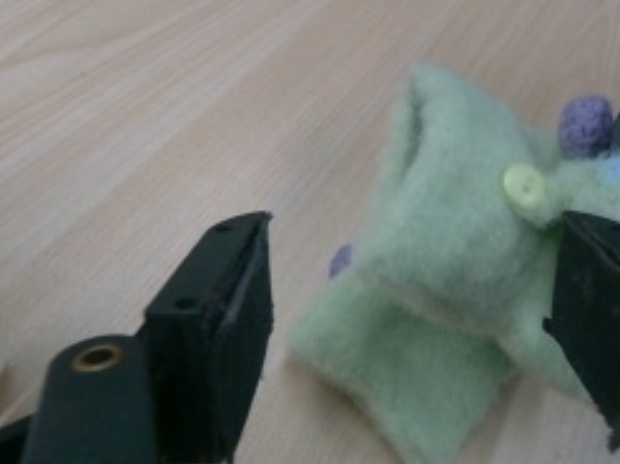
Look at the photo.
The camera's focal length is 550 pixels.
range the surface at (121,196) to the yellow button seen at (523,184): 13.3 centimetres
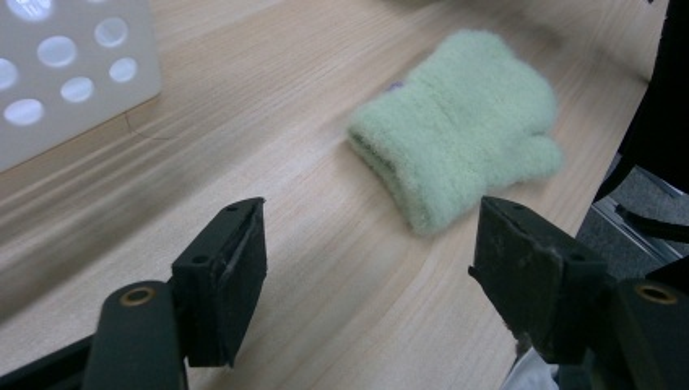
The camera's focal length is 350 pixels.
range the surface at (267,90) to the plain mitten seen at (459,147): 8.7 centimetres
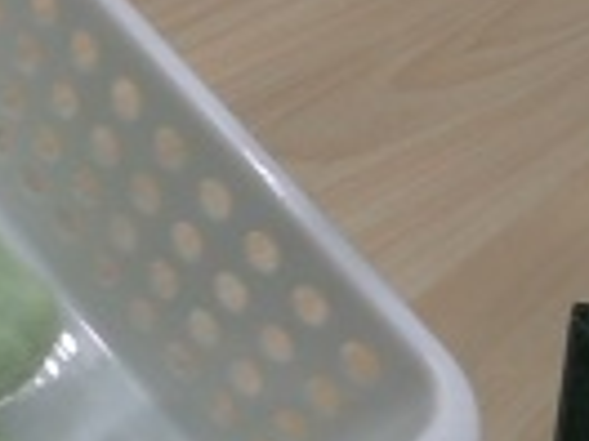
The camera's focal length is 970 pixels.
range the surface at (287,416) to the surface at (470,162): 16.8 centimetres
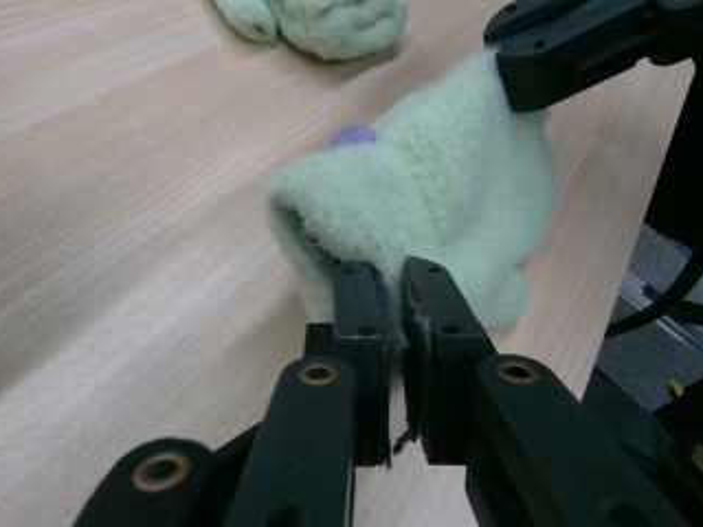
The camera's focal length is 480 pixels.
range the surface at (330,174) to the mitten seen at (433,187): 3.0 centimetres
